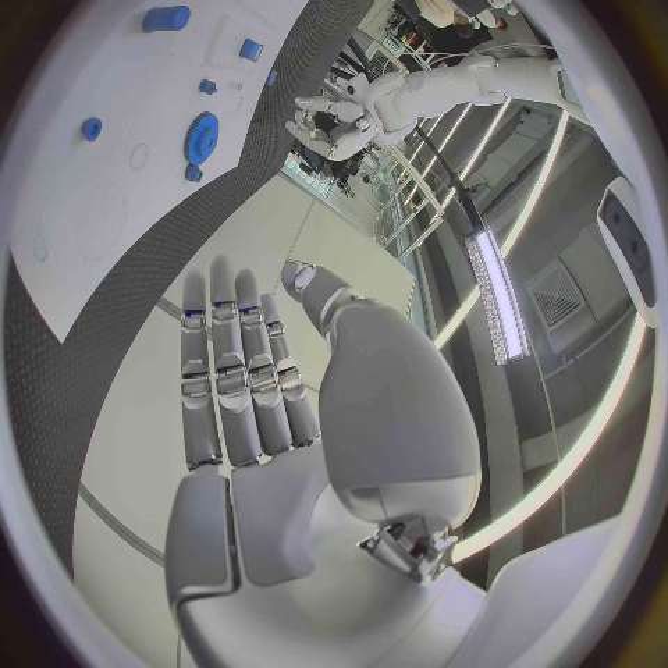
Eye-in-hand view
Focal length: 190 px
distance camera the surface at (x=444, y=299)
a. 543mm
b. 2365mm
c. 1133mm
b.
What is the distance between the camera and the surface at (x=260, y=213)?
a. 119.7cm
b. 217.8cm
a.
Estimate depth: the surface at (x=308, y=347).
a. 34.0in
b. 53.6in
b.
